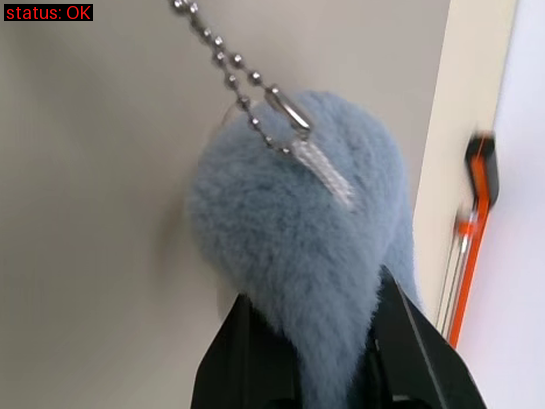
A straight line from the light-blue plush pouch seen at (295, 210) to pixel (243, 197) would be 8 mm long.
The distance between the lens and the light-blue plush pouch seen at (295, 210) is 65 mm.
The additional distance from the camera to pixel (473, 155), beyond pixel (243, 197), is 368 mm.
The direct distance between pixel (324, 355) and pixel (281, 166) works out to 28 mm.
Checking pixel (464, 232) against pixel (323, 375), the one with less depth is pixel (323, 375).
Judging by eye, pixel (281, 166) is 69 mm from the camera.
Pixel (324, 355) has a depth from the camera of 61 mm.
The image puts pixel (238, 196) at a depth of 68 mm.
